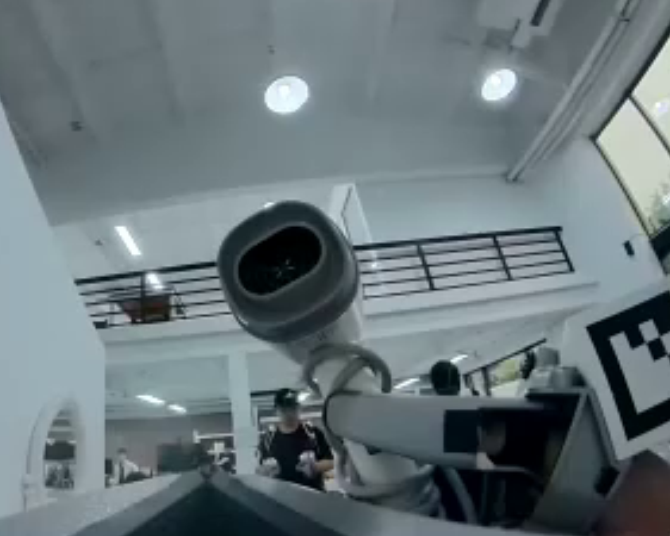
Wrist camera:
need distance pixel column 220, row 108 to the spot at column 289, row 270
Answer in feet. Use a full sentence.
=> The vector from pixel column 220, row 108 to the spot at column 289, row 270 has a length of 18 feet.
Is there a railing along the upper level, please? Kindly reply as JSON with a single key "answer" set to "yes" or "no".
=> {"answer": "yes"}
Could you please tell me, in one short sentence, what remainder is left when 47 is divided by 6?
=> Dividing 47 by 6 leaves a remainder of 5.
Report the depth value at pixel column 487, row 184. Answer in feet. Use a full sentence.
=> Relative to the camera, pixel column 487, row 184 sits at a depth of 20 feet.
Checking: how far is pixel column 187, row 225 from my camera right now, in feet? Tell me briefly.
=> The depth at pixel column 187, row 225 is 18 feet.
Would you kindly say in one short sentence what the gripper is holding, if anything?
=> The gripper does not appear to be holding anything.
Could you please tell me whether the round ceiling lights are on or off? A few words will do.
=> They are on
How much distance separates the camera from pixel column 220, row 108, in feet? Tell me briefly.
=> The depth of pixel column 220, row 108 is 16 feet.
